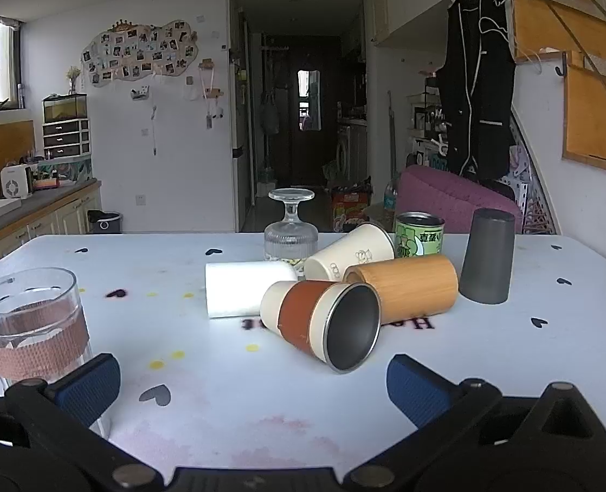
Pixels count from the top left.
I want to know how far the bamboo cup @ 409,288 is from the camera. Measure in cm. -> approximately 42.9 centimetres
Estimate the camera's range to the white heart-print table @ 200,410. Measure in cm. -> approximately 30.9 centimetres
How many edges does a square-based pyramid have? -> eight
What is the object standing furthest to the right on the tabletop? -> It is a dark grey cup standing upside down.
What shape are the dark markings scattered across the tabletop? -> hearts
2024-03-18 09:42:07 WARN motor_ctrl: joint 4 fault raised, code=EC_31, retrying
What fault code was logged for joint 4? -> The logged fault code was EC_31.
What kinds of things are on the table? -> cups, a glass, an upside-down stemmed glass and a can
